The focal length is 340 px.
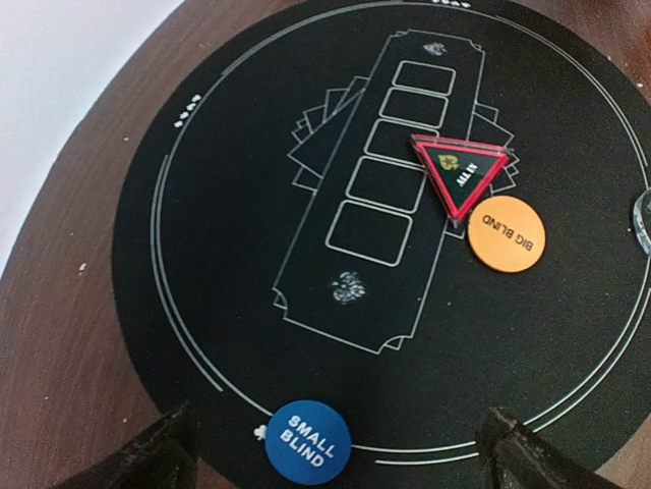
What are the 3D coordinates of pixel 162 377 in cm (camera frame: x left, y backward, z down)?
(11.5, -19.9, 8.1)

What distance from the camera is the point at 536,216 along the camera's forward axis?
186 mm

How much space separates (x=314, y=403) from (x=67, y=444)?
22.6cm

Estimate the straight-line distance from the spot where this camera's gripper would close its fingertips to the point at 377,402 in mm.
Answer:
85

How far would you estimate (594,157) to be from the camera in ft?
0.633

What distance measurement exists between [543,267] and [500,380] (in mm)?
71

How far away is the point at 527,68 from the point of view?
9.07 inches

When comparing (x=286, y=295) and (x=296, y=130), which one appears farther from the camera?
(x=296, y=130)

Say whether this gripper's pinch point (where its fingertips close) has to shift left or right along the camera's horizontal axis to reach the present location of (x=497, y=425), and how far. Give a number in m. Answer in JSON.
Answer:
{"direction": "right", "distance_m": 0.045}

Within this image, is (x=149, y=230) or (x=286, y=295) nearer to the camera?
(x=286, y=295)

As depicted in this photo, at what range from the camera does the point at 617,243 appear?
0.170 metres

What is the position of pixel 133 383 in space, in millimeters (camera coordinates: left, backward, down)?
(143, -203, 91)

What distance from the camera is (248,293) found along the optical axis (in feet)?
0.681

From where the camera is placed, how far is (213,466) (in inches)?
6.81

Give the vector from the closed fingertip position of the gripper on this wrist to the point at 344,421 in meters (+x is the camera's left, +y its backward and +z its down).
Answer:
(-0.004, -0.077, 0.036)

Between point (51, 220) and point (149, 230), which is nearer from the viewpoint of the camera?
point (149, 230)

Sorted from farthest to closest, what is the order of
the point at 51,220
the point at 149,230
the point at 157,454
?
the point at 51,220 → the point at 149,230 → the point at 157,454

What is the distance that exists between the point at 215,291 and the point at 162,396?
0.265ft

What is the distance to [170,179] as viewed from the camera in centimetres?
25.6

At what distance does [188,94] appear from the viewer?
29.4 cm

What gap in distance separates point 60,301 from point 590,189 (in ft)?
1.440

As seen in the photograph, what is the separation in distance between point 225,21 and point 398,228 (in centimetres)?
35.0

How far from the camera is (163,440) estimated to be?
2.91 inches

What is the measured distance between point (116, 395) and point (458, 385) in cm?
23.2

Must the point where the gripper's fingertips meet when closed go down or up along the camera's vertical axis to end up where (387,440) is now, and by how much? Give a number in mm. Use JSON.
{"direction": "down", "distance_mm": 46}

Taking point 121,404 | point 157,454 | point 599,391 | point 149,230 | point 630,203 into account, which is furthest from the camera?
point 149,230

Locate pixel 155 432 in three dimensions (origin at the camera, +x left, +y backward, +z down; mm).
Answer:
(48, -74, 47)
